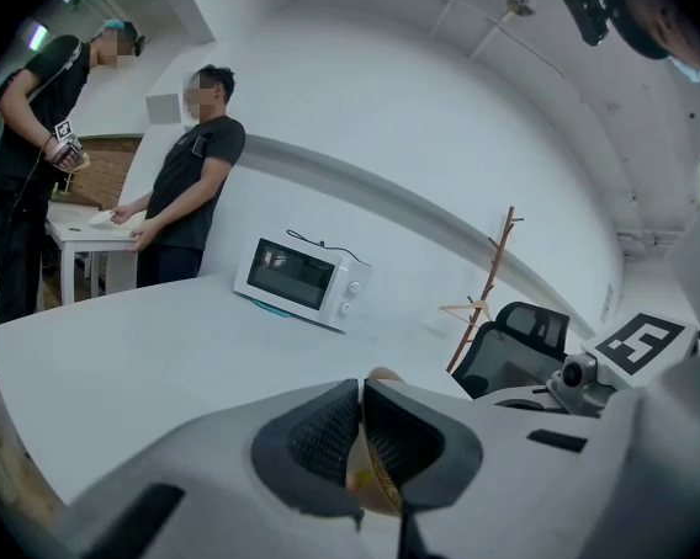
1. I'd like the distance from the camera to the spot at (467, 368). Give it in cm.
76.8
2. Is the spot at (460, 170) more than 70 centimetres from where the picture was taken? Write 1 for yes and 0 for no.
1
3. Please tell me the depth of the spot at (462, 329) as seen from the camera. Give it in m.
1.191
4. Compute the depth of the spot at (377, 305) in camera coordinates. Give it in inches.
44.5
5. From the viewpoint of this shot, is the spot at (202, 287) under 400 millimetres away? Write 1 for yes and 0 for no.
0
